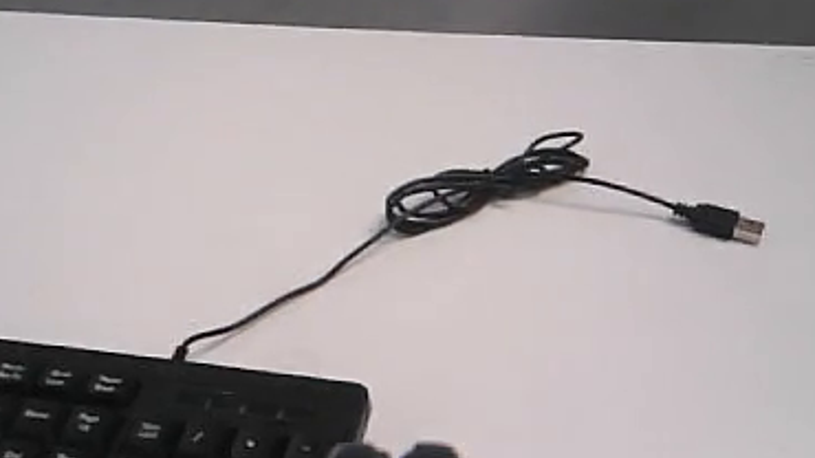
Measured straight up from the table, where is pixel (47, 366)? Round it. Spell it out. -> two centimetres
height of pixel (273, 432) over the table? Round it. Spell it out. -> two centimetres
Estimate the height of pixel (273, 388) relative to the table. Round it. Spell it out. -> two centimetres
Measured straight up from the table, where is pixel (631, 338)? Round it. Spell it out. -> zero centimetres
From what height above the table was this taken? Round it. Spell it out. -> thirty-one centimetres
